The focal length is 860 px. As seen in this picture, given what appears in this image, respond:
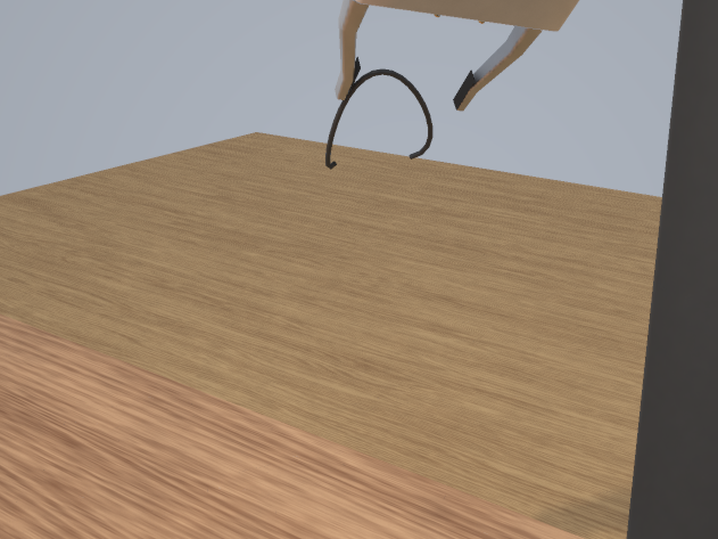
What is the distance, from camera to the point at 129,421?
731 millimetres

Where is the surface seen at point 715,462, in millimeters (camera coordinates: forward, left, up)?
(289, -123, -66)

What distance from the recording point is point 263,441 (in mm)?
695

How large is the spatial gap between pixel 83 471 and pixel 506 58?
44.5 cm

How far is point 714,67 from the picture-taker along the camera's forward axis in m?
0.254

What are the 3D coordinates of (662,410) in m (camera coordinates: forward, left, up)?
(0.300, -0.108, -0.050)

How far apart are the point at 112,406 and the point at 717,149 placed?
2.005 ft

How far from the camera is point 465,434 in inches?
93.79

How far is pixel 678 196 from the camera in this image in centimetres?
27.7

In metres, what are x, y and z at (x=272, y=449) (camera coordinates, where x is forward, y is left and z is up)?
(0.684, 0.068, -0.142)

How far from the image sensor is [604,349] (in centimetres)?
285.5

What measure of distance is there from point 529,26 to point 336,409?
2035 millimetres

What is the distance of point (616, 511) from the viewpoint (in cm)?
204.3

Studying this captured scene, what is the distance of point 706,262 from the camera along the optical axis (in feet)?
0.891

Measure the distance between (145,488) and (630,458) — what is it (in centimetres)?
186.5

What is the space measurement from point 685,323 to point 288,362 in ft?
8.441

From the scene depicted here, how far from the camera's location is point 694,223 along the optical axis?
0.272m
